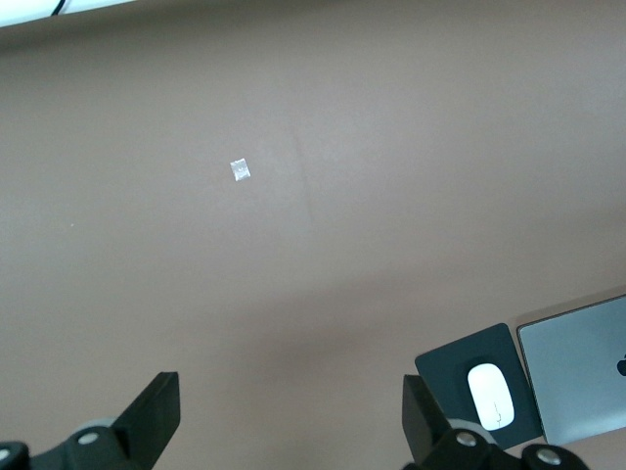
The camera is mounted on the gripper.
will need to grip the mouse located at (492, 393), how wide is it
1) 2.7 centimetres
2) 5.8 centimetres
2) 5.8 centimetres
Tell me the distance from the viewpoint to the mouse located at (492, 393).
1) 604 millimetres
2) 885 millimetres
1) 604 millimetres
